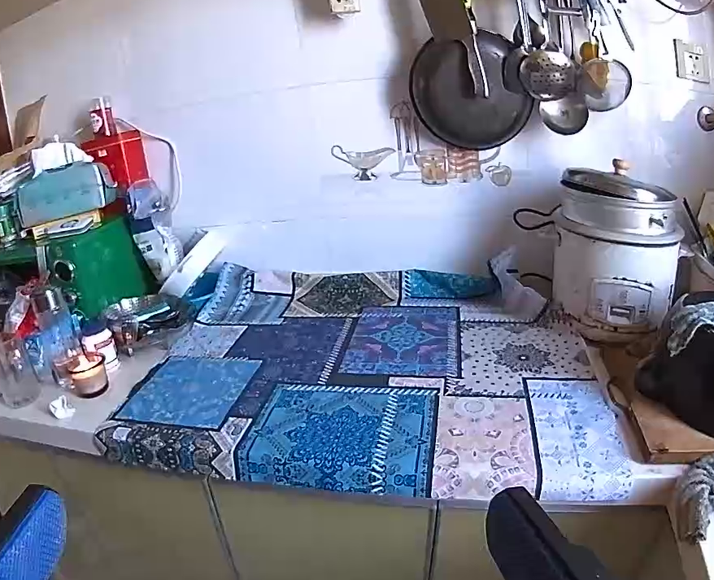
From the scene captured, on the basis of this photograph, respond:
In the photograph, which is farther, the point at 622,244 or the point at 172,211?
the point at 172,211

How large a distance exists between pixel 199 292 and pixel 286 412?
0.428m

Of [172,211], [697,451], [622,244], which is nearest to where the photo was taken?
[697,451]

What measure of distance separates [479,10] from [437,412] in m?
0.726

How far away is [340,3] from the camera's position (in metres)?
0.828

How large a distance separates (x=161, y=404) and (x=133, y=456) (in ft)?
0.335

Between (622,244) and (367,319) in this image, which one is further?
(367,319)

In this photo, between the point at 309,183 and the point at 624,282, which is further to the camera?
the point at 309,183

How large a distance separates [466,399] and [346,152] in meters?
0.558

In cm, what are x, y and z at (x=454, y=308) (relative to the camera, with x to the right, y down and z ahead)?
(19.6, 3.4, 98.7)

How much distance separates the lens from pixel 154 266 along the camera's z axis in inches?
38.34

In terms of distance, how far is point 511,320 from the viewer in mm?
926

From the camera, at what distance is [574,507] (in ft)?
1.766

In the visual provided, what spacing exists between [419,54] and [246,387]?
66.4 centimetres

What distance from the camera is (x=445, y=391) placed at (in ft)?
2.346

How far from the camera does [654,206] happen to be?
2.257ft

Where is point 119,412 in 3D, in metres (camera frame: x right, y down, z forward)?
(-0.370, 0.188, 0.703)

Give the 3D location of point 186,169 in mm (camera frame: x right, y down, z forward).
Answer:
(-374, -280, 1060)

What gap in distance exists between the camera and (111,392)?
761 mm

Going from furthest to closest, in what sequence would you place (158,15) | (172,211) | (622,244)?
(172,211)
(158,15)
(622,244)

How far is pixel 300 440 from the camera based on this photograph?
0.627 metres

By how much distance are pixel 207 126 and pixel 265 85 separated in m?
0.160

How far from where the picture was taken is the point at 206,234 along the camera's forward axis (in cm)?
99.2
